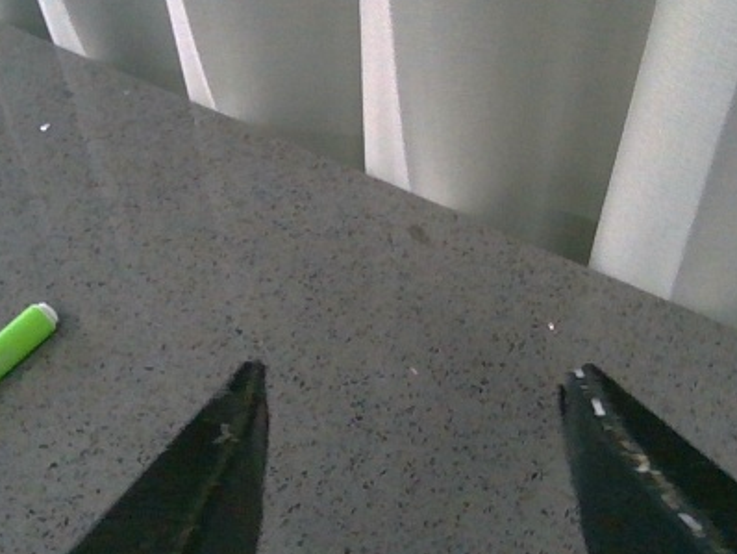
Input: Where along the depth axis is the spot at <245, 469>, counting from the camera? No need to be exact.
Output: Somewhere near 8 centimeters.
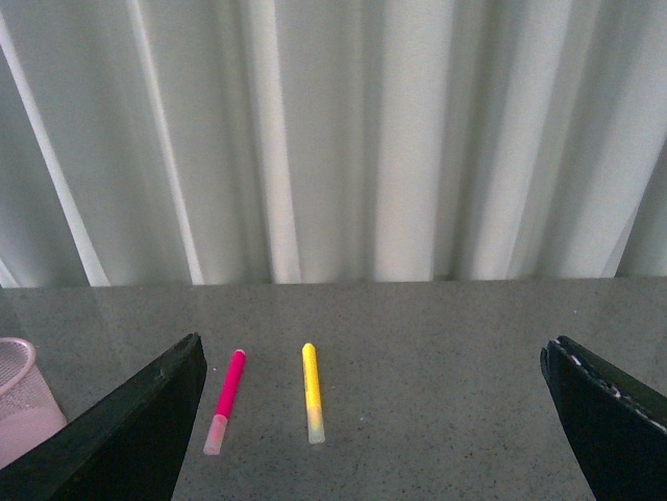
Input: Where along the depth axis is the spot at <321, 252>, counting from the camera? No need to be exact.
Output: Somewhere near 66 centimeters.
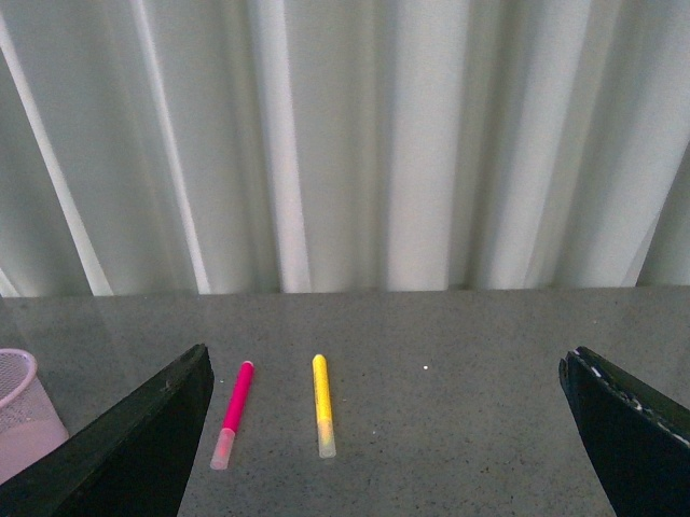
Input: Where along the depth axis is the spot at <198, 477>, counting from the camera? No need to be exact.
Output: Somewhere near 39 centimeters.
